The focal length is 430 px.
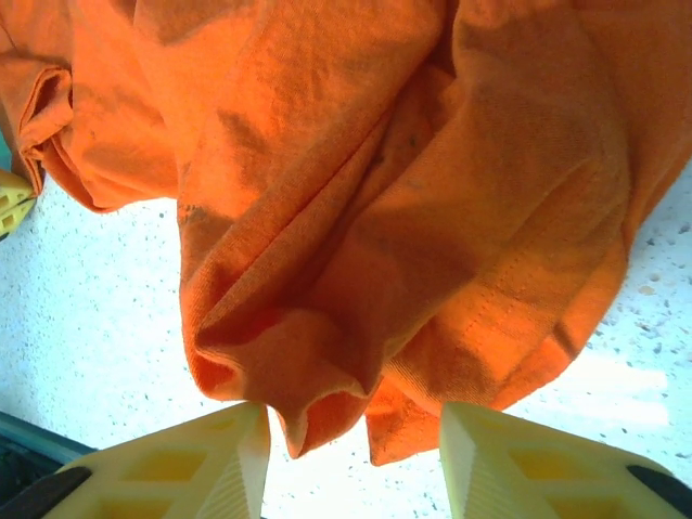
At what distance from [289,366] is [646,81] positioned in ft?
0.393

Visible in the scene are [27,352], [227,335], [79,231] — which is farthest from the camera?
[27,352]

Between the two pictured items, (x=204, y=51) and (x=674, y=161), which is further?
(x=204, y=51)

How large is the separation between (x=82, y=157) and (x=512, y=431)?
27.3 centimetres

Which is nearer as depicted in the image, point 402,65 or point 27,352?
point 402,65

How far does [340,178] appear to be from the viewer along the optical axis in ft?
0.373

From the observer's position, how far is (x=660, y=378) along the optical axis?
13.2 cm

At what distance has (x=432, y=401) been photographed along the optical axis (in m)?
0.124

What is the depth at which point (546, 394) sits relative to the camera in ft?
0.497

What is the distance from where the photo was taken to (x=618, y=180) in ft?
0.342

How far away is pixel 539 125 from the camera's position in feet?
0.328

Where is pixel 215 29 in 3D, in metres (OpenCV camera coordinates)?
(-0.046, -0.080, 0.148)

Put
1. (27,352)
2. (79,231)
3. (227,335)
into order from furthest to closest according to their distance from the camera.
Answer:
(27,352) → (79,231) → (227,335)

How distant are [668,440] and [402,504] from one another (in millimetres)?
114

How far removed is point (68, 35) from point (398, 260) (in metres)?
0.274

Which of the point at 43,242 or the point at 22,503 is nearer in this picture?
the point at 22,503

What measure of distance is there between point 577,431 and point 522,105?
11.6 centimetres

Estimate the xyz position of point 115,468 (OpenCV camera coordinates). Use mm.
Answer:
(-35, 32, 63)

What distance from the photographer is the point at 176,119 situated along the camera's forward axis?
16.8 centimetres

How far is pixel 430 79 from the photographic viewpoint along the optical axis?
12.8 centimetres

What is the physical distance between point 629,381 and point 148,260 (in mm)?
258

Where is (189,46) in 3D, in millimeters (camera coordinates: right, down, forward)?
(-57, -77, 153)

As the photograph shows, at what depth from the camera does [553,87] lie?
0.103 meters
